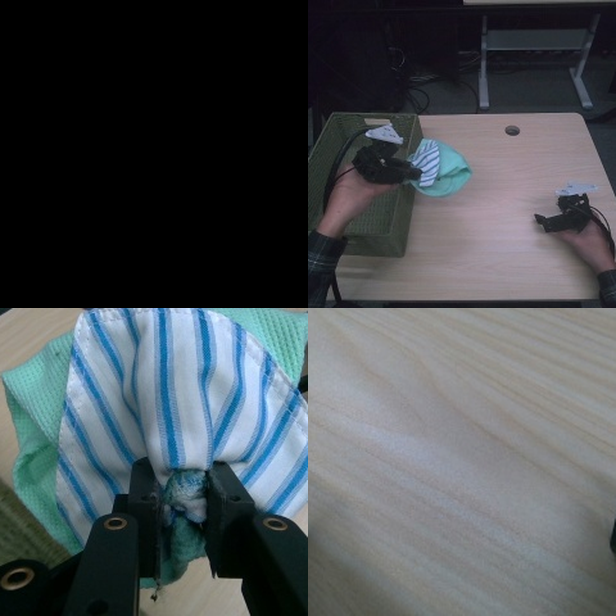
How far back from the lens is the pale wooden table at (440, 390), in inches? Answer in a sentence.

The depth is 4.8 in.

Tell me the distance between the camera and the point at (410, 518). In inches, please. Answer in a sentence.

I'd estimate 3.9 in.

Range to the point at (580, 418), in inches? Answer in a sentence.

The camera is 4.9 in from the point at (580, 418).

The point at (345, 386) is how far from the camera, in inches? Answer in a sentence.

I'd estimate 4.7 in.

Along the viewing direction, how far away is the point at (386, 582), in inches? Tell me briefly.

3.6 in, roughly.

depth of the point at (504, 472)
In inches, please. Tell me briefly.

About 4.3 in from the camera.

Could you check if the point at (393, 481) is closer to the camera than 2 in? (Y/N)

N

